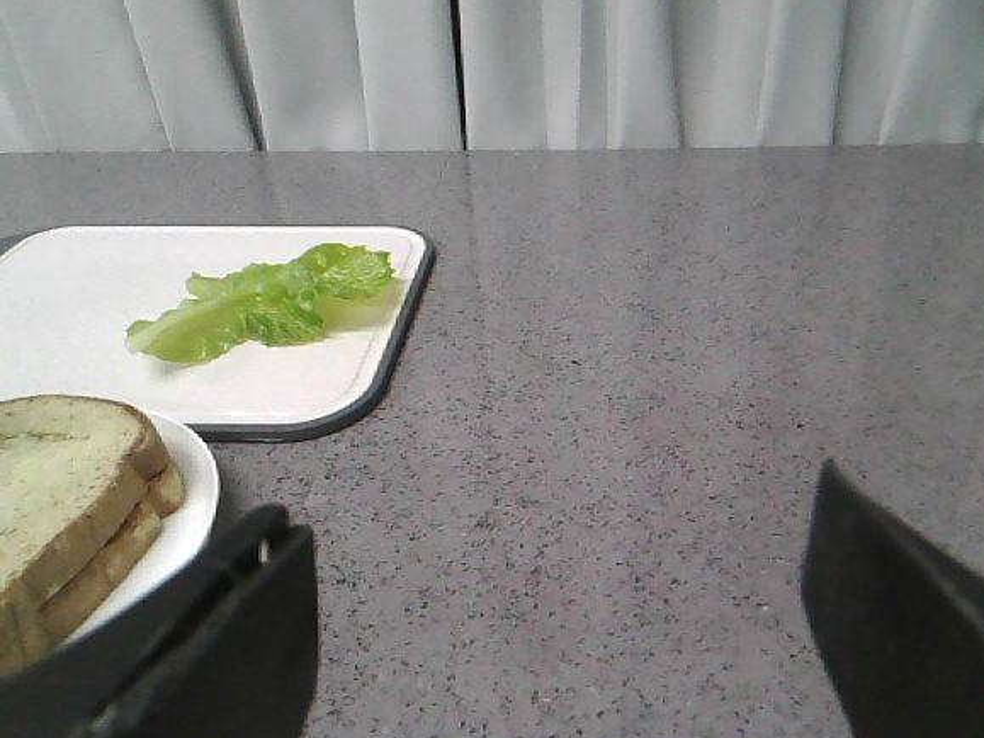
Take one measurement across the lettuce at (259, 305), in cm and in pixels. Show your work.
True size ≈ 15.1 cm
Edge pixels: (128, 336), (393, 275)
Size in the image = √((393 - 128)² + (336 - 275)²) = 272 px
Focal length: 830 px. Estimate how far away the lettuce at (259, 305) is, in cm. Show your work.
Distance = focal length × true size / size in the image = 830 × 15.1 / 272 = 46.1 cm
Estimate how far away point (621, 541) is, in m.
0.360
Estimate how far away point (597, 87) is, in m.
0.759
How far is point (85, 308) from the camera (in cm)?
53.9
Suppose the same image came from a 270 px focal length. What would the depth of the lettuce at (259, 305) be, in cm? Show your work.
Distance = focal length × true size / size in the image = 270 × 15.1 / 272 = 15.0 cm
